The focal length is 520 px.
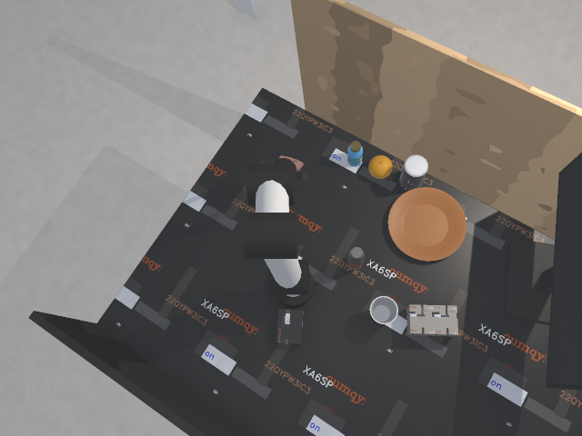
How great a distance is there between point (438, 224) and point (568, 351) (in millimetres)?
480

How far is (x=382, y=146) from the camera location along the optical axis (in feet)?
6.890

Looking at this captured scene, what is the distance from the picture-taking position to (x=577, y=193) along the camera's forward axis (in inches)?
48.95

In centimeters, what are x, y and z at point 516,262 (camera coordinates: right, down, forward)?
(62.5, 12.3, 143.6)

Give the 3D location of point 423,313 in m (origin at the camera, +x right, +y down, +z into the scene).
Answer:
(0.350, 0.254, 1.368)

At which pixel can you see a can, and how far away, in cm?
(414, 172), 142.0 cm

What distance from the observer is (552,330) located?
4.138 feet

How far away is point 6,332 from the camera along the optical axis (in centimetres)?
242.2

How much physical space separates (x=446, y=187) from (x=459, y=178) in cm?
47.4

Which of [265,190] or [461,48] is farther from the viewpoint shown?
[461,48]

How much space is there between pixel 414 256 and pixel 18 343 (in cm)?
193.0

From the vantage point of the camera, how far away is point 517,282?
4.658 feet

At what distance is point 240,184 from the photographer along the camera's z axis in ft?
5.209

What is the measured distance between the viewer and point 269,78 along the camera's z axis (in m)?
2.685

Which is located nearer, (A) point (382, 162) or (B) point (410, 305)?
(B) point (410, 305)

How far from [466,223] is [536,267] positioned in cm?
22.0

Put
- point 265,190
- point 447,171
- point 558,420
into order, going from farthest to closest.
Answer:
point 447,171, point 558,420, point 265,190

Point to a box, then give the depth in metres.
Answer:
[432,320], 1.361 metres

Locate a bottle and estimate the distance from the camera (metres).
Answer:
[356, 258], 1.366 metres

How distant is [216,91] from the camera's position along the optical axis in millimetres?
2692
